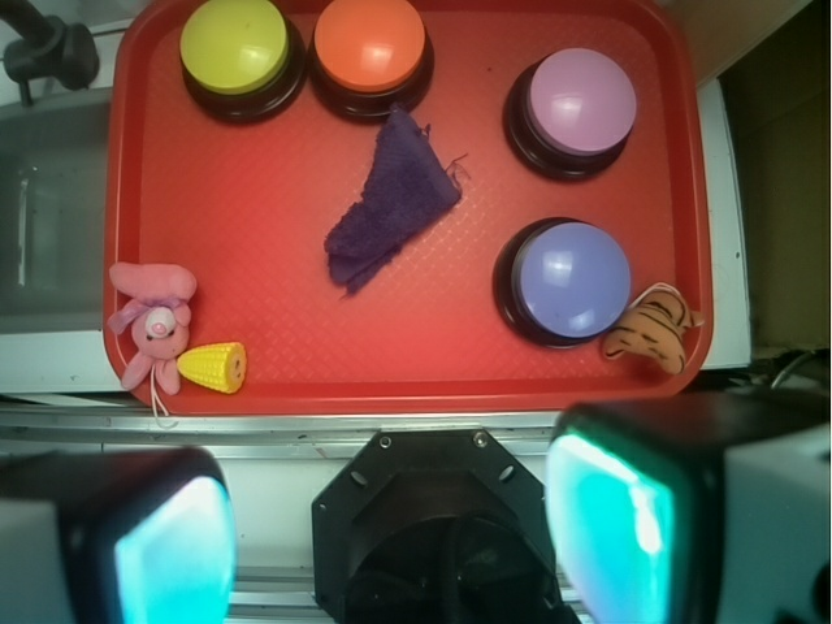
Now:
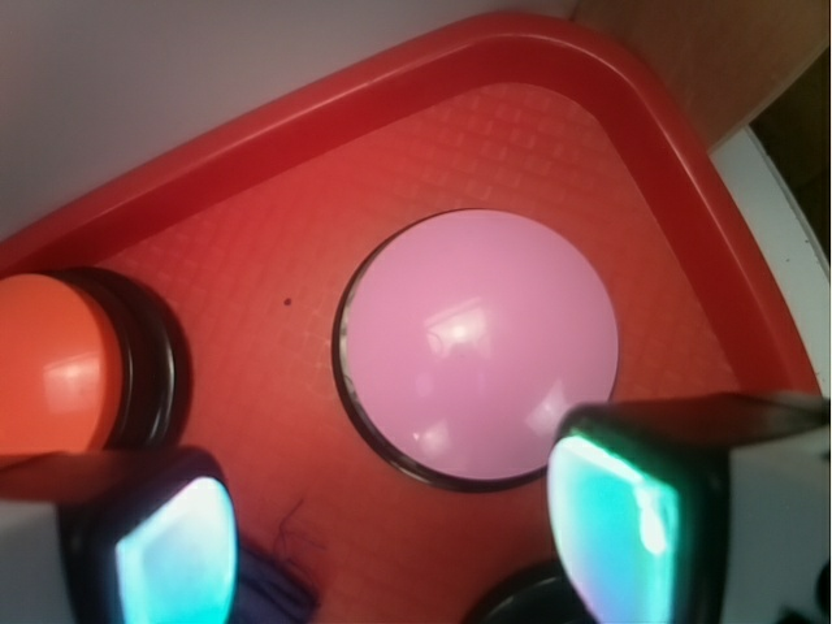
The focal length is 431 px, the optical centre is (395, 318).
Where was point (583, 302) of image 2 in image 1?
[622, 102]
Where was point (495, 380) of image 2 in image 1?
[581, 113]
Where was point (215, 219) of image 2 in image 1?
[465, 21]
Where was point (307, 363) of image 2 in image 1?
[488, 101]
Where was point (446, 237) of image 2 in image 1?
[581, 59]
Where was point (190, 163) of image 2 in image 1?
out of view
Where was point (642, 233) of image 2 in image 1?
[651, 110]
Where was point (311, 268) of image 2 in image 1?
[504, 62]
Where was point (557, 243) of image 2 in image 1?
[620, 79]
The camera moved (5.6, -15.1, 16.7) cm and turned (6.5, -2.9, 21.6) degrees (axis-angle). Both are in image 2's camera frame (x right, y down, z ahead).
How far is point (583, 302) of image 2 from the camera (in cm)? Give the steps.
Match in image 1: (622, 102)
Lens distortion: too large to triangulate
Depth by eye ≈ 10.7 cm
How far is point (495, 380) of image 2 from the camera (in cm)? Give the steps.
Match in image 1: (581, 113)
Lens distortion: small
Without the rotation = (581, 113) rotated by (-6.5, 2.9, -21.6) degrees = (519, 111)
Shift in y = 111 - 380 = -269 px
Pixels from centre = 111 - 318 = -207 px
Depth = (focal length · move down - pixels from centre · move ahead) / shift = (431 · (-15.1) - (-207) · 16.7) / (-269) = (-6508.1 - (-3456.9)) / (-269) = -3051.2 / (-269) = 11.3 cm
